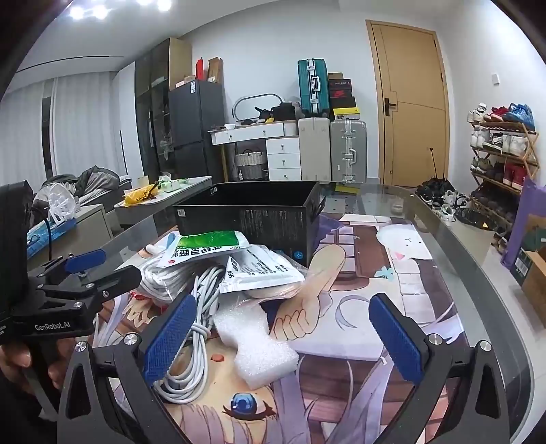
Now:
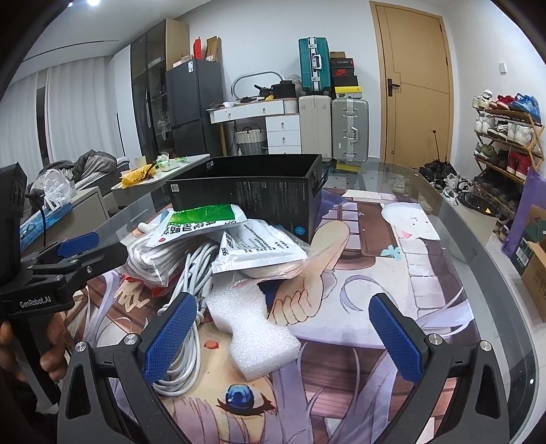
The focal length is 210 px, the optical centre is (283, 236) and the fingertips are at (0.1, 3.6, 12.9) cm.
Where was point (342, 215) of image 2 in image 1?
[339, 239]
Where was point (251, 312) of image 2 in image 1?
[254, 328]
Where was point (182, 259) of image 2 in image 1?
[190, 280]
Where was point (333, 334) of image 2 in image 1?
[329, 349]
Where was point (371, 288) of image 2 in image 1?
[364, 307]
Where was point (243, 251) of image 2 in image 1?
[247, 274]
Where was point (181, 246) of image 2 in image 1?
[189, 268]
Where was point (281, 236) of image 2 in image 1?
[281, 260]
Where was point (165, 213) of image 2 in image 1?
[172, 236]
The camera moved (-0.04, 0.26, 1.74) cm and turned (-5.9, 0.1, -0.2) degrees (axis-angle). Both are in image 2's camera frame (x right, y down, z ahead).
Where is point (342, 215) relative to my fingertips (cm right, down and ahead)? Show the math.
Same point in image 1: (339, 239)
Lens distortion: small
Without the rotation = (339, 239) rotated by (5.9, -0.1, 0.2) degrees = (339, 218)
Disparity in x = 339 − 342 = -3 px, too small to triangulate
Depth ≈ 27.4 cm
Right of the camera ≈ 8.0 cm
Down from the camera ≈ -2.9 cm
Offset = (right, down, depth) − fingertips = (8.0, -2.9, 27.4) − (0.1, 3.6, 12.9) = (7.9, -6.5, 14.5) cm
Between the fingers? no
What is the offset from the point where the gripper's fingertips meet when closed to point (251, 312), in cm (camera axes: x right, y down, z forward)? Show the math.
Same point in image 1: (254, 328)
Lens distortion: small
Without the rotation = (254, 328) rotated by (5.9, -0.1, 0.2) degrees = (254, 303)
Disparity in y = 303 − 312 = -9 px, too small to triangulate
Depth ≈ 12.6 cm
Right of the camera ≈ -2.0 cm
Down from the camera ≈ 4.8 cm
Offset = (right, down, depth) − fingertips = (-2.0, 4.8, 12.6) − (0.1, 3.6, 12.9) = (-2.1, 1.2, -0.3) cm
Between the fingers? maybe
